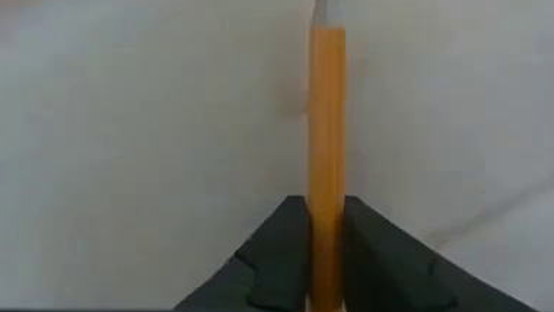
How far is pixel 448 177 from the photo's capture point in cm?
11.2

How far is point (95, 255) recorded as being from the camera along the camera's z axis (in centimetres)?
11.0

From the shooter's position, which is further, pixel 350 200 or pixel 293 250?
pixel 350 200

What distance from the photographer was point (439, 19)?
109 mm

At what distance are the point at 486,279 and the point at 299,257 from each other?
0.061 m

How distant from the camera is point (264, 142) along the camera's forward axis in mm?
110

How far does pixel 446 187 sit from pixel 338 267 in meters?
0.036

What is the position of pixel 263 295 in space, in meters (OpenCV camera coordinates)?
(-0.002, 0.018, 0.063)

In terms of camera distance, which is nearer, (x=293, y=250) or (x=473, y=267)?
(x=293, y=250)

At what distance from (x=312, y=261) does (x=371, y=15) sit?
5.7 centimetres

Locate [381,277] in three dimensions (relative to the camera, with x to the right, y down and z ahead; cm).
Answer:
(1.6, 1.9, 7.4)

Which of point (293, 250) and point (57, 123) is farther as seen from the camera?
point (57, 123)

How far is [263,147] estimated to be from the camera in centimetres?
11.0

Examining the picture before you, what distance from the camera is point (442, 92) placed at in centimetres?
11.0

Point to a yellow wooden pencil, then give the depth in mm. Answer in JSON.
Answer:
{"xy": [325, 86], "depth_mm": 94}

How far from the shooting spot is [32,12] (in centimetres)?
10.6

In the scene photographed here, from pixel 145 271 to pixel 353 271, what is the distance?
50 millimetres

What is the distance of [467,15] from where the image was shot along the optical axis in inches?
4.30
